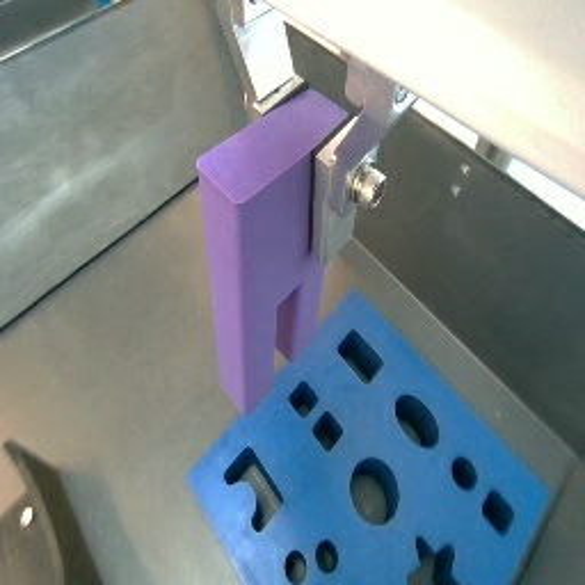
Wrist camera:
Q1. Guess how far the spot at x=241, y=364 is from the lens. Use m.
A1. 0.152 m

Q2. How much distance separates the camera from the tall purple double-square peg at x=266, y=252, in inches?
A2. 5.0 in

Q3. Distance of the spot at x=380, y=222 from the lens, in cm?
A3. 45.9 cm

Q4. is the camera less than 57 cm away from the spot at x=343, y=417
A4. yes

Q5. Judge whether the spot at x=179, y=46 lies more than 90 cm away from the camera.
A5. no

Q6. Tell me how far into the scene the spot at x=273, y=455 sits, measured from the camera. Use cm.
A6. 32.9 cm

